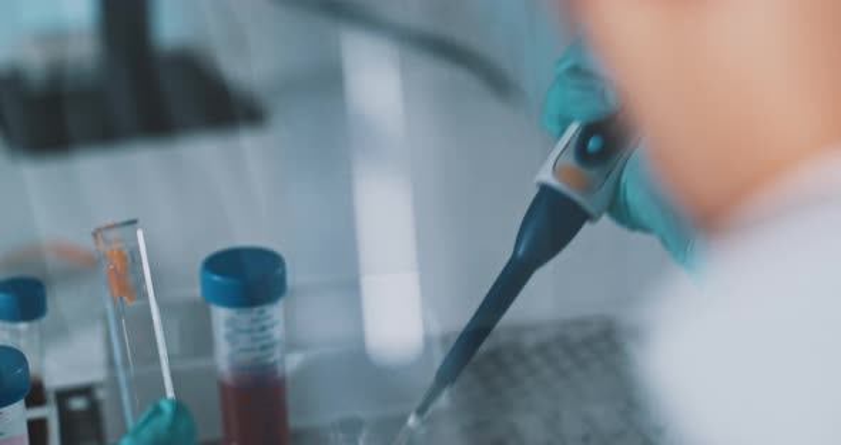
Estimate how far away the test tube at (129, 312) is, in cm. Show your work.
Opposite edges: (104, 224), (136, 422)
True size: about 7.8 cm
Size in pixels = sqrt((136 - 104)^2 + (422 - 224)^2) = 201 px
Focal length: about 1720 px
Depth = focal length * true size / size in pixels = 1720 * 7.8 / 201 = 66.7 cm
